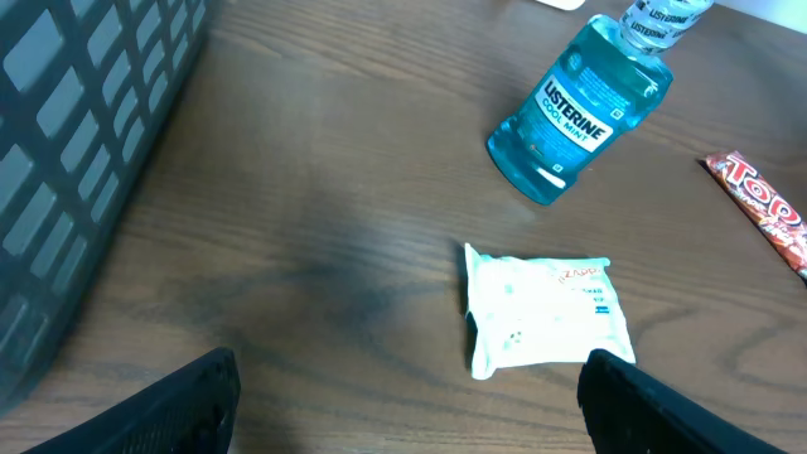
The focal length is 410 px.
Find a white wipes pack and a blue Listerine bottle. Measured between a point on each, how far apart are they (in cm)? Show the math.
White wipes pack: at (545, 310), depth: about 27.1 cm
Blue Listerine bottle: at (583, 109), depth: about 26.4 cm
Gap across the image: about 13.4 cm
Depth gap = 27.1 - 26.4 = 0.7 cm
Straight-line distance = sqrt(gap across the image^2 + depth gap^2) = sqrt(13.4^2 + 0.7^2) = 13.4 cm
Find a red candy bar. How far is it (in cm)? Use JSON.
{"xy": [764, 209], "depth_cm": 40.0}
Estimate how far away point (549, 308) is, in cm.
27.2
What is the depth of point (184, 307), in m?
0.234
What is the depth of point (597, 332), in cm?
27.6
